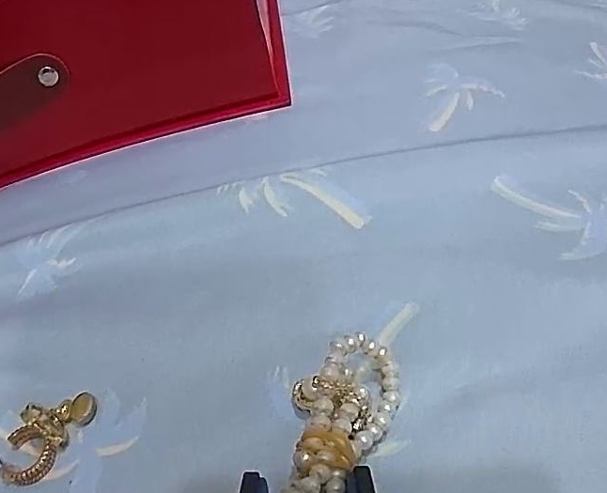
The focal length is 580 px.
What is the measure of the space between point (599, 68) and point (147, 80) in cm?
20.9

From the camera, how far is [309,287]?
172 mm

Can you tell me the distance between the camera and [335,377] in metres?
0.145

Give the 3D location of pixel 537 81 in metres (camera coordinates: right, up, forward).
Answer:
(0.105, 0.078, 0.243)

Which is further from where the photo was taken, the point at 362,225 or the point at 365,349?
the point at 362,225

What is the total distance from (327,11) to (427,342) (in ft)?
0.807

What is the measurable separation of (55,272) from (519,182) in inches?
6.60

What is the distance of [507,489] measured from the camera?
0.116 metres

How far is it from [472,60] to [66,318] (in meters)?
0.213

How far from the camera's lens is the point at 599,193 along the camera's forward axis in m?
0.182

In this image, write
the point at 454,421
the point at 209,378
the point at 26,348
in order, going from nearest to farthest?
the point at 454,421 → the point at 209,378 → the point at 26,348

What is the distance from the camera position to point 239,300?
0.173 m

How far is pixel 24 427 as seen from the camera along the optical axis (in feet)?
0.490

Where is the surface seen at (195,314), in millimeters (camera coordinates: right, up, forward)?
(-32, -20, 172)

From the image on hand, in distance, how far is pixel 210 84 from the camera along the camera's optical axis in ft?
0.823

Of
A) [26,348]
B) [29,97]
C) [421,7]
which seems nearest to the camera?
[26,348]

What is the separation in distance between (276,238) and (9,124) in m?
0.148

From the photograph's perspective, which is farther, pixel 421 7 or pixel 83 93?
pixel 421 7

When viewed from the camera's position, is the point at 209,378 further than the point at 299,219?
No

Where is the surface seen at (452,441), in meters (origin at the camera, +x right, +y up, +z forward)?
(0.035, -0.045, 0.127)

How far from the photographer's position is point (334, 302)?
16.6cm

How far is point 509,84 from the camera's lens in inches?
9.58

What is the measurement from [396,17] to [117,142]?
0.551ft
